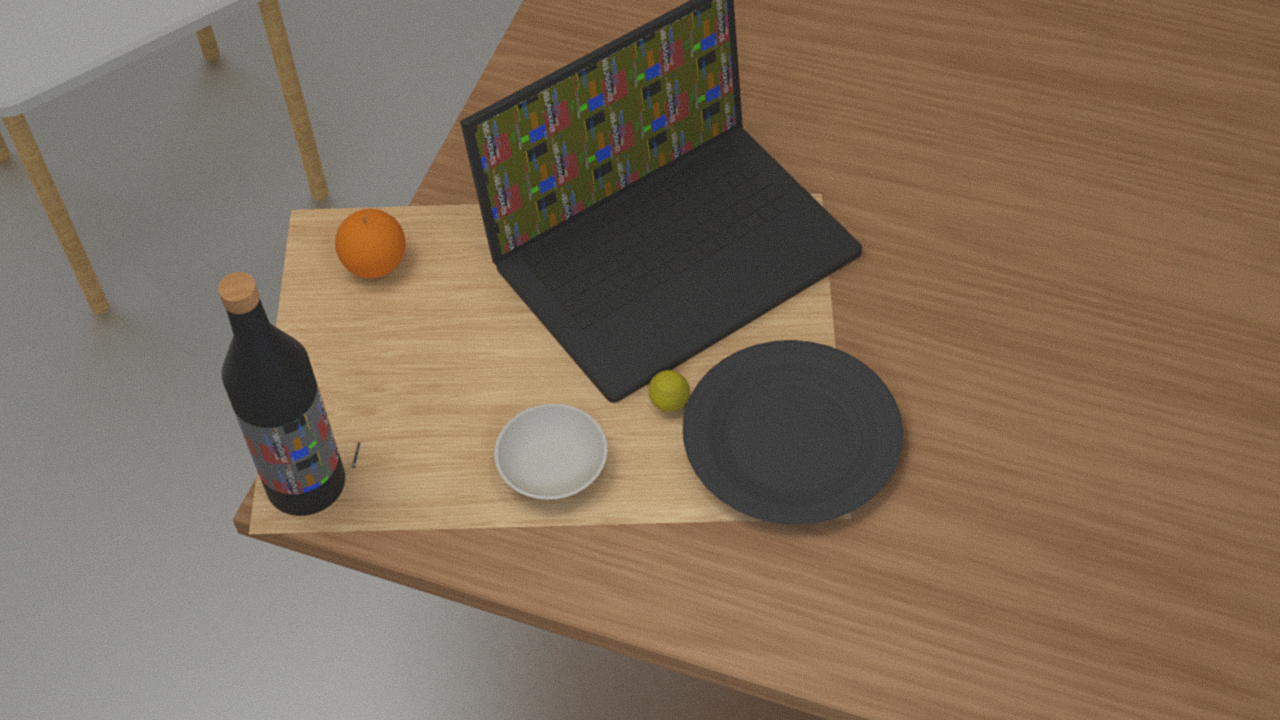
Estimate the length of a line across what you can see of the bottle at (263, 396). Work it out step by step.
Physical span ≈ 7.4 cm
Edges: (232, 407), (315, 379)
Apparent span = √((315 - 232)² + (407 - 379)²) = 88 px
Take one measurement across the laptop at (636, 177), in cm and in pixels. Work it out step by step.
Physical span ≈ 30.4 cm
Edges: (575, 60), (721, 338)
Apparent span = √((721 - 575)² + (338 - 60)²) = 314 px
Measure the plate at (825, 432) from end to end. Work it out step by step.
Physical span ≈ 20.5 cm
Edges: (683, 432), (902, 432)
Apparent span = 902 - 683 = 219 px
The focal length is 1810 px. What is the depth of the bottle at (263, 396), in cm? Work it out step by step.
Depth = focal length · physical span / apparent span = 1810 · 7.4 / 88 = 152.2 cm
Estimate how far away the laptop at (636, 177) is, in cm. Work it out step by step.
Depth = focal length · physical span / apparent span = 1810 · 30.4 / 314 = 175.2 cm
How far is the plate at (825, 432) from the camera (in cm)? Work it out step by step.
Depth = focal length · physical span / apparent span = 1810 · 20.5 / 219 = 169.4 cm
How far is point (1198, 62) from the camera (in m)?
1.984
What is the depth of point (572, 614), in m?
1.620
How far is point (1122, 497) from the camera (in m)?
1.671
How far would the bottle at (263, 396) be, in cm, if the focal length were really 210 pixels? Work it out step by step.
Depth = focal length · physical span / apparent span = 210 · 7.4 / 88 = 17.7 cm
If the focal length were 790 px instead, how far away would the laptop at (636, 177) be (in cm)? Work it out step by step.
Depth = focal length · physical span / apparent span = 790 · 30.4 / 314 = 76.5 cm
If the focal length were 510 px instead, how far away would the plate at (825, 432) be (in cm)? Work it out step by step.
Depth = focal length · physical span / apparent span = 510 · 20.5 / 219 = 47.7 cm
